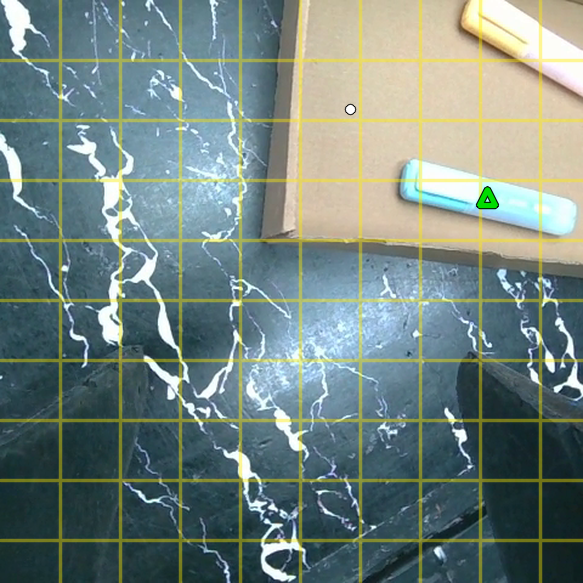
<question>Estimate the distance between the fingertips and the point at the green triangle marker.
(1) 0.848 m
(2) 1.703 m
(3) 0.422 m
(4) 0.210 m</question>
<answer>4</answer>
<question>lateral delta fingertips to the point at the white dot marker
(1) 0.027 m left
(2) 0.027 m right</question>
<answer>2</answer>
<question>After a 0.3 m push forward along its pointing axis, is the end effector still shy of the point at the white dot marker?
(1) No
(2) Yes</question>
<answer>1</answer>
